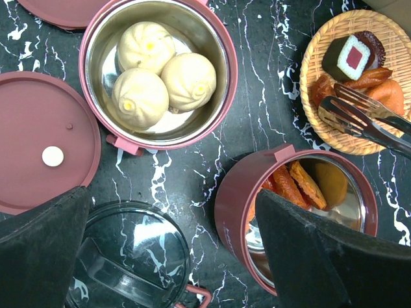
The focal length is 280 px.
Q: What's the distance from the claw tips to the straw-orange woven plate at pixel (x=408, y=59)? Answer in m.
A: 0.400
